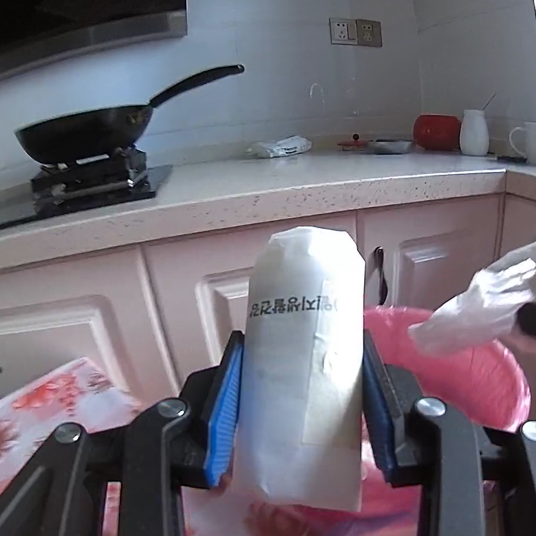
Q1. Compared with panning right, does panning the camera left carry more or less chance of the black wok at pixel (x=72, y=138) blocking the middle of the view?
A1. more

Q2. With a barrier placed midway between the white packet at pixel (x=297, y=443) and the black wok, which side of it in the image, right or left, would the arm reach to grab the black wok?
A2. left

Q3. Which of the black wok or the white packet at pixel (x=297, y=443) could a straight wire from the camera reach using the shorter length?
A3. the white packet

